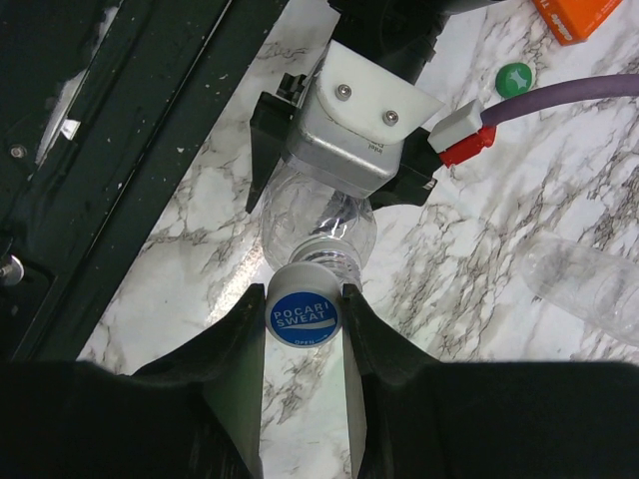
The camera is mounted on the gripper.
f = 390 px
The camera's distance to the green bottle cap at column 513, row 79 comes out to 34.5 cm.
